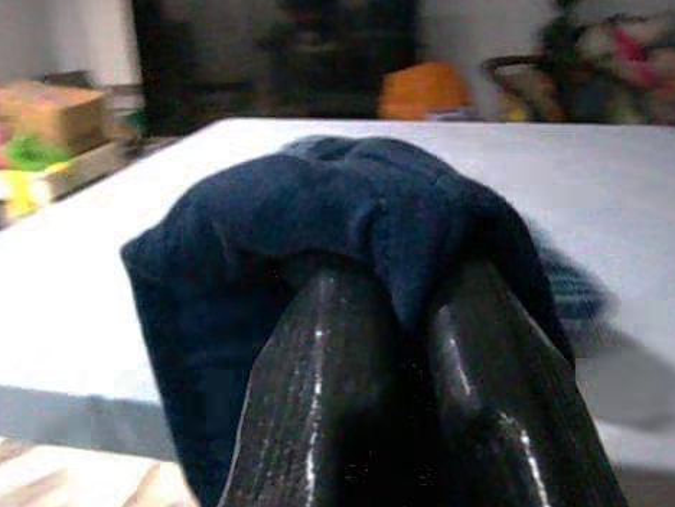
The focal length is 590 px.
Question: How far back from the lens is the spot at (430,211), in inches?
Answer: 2.8in.

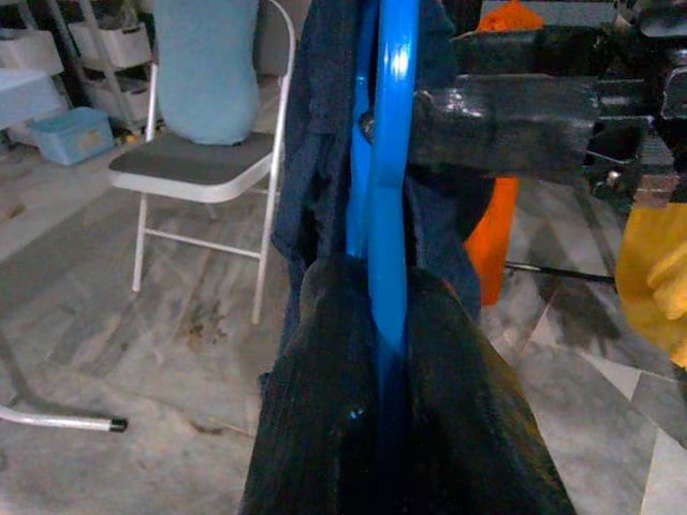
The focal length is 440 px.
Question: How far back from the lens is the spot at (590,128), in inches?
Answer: 3.7in.

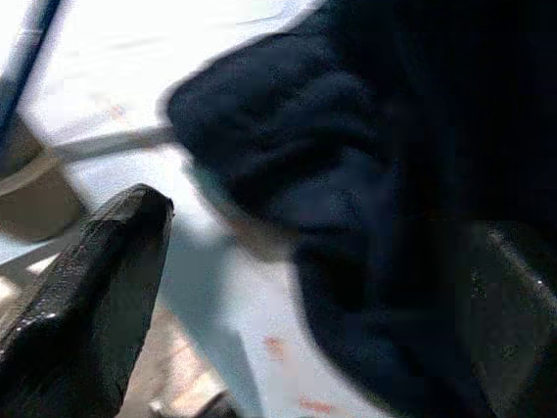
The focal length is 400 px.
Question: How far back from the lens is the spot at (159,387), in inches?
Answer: 33.5in.

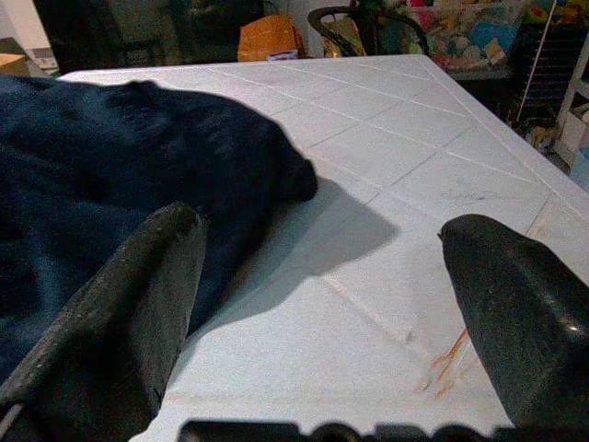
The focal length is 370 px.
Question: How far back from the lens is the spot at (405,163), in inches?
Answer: 15.2in.

